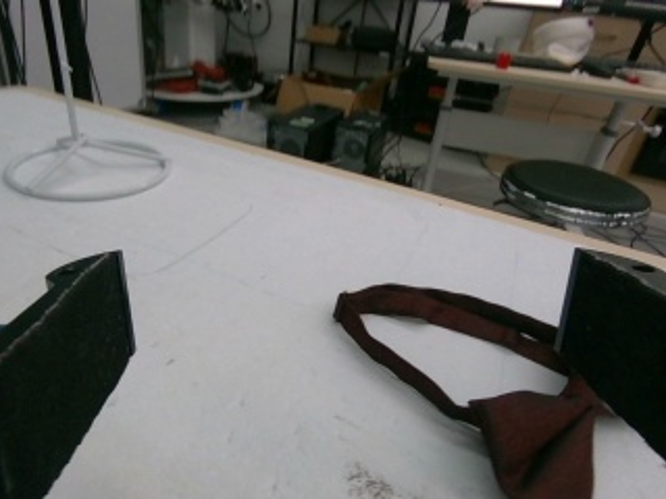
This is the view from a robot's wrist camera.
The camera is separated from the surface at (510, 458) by 7.2 inches.
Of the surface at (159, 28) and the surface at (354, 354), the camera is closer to the surface at (354, 354).
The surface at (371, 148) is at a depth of 72.9 inches.
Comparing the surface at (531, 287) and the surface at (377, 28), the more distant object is the surface at (377, 28).
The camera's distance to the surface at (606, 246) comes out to 16.9 inches.
